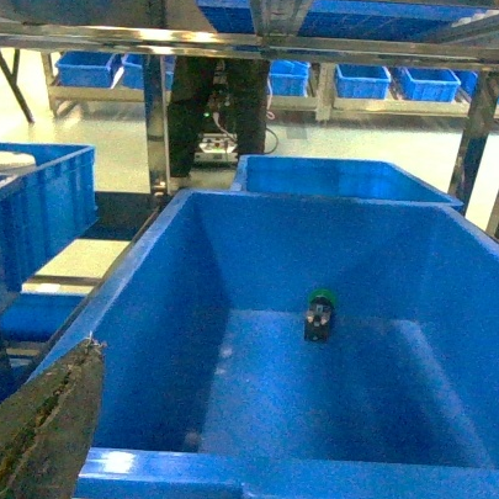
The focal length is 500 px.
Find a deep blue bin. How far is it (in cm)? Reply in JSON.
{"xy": [344, 178], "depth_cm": 107.5}
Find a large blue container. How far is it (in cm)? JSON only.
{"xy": [237, 426], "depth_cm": 48.5}
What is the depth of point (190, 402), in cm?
51.5
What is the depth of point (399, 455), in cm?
46.3
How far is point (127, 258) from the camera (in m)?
0.413
